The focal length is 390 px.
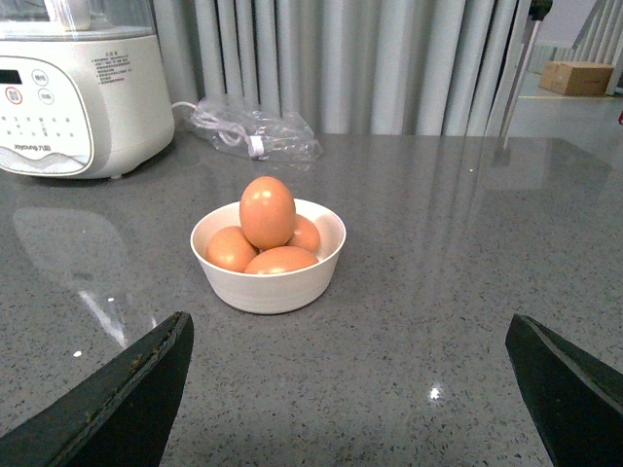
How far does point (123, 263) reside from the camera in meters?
0.345

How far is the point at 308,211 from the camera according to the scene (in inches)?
13.57

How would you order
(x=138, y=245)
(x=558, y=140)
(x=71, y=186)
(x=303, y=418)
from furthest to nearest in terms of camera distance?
(x=558, y=140) > (x=71, y=186) > (x=138, y=245) > (x=303, y=418)

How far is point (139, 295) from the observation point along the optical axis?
1.008ft

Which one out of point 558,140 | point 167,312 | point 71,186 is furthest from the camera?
point 558,140

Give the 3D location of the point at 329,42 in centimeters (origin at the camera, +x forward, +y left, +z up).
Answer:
(64.3, -2.9, 32.7)

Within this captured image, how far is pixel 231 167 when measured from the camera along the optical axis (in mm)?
553

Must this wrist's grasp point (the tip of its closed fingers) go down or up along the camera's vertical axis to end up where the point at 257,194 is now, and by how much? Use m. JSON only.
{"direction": "up", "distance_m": 0.055}

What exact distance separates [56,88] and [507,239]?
0.501 m

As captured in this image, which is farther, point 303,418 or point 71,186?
point 71,186

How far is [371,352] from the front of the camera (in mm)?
259

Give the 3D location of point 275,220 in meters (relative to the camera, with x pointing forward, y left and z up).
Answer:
(0.282, 0.026, 0.013)

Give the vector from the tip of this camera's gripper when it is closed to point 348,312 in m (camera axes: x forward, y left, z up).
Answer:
(0.192, -0.019, -0.034)

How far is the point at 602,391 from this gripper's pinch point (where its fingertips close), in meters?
0.055

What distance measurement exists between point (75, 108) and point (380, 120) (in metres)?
0.486

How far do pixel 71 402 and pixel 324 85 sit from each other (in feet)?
2.276

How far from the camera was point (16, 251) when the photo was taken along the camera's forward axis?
0.361 m

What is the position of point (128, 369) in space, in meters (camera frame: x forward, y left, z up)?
(0.075, 0.036, -0.026)

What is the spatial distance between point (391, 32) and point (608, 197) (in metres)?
0.398

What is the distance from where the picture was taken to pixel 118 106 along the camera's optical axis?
1.499ft

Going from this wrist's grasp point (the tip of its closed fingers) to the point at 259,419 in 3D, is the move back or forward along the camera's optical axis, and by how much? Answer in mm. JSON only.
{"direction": "forward", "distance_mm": 116}

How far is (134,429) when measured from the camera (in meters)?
0.074

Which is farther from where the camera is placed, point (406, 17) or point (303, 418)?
point (406, 17)

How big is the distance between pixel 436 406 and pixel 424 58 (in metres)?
0.612

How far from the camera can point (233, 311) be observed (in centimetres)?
29.2

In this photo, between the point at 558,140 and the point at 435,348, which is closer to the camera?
the point at 435,348

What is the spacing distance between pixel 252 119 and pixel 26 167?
29.5 centimetres
